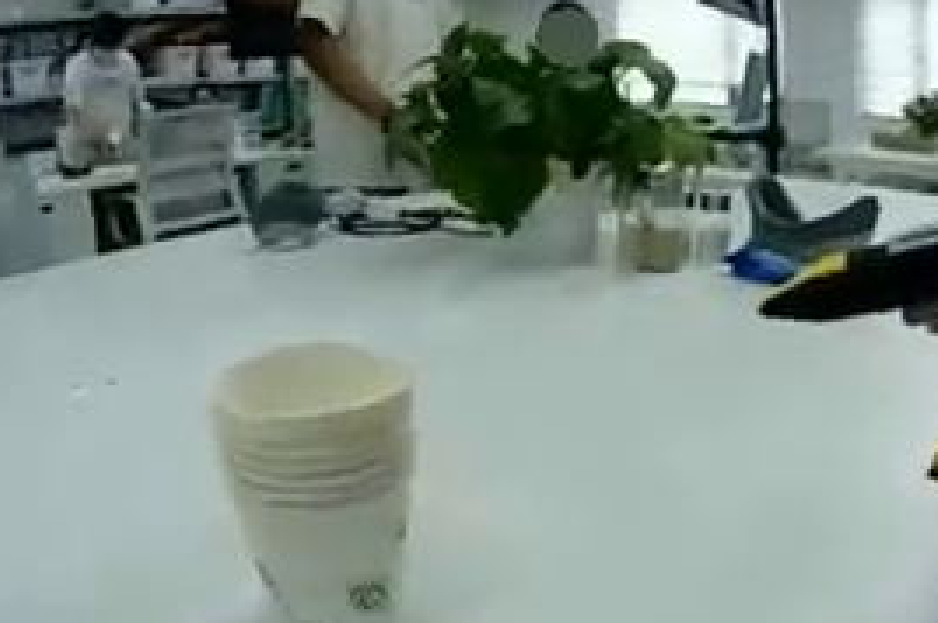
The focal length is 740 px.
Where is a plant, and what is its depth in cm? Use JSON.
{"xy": [495, 117], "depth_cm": 82.0}
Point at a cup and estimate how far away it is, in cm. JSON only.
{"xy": [309, 418], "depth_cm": 22.9}
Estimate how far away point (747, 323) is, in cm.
67.6
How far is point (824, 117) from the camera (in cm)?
434.0
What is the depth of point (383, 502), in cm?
25.3
